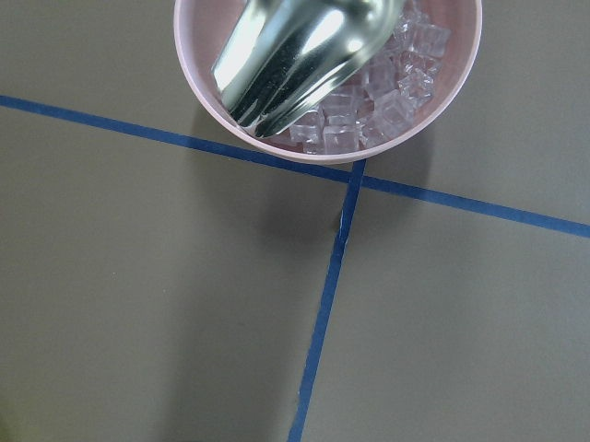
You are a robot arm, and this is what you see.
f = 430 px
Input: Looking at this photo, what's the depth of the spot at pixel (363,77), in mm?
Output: 321
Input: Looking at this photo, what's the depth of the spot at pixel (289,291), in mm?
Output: 353
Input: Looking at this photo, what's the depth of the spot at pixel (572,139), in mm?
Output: 358
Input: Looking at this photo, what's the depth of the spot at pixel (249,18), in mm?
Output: 298
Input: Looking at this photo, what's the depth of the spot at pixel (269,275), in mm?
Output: 355
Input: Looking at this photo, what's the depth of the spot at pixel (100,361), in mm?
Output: 352
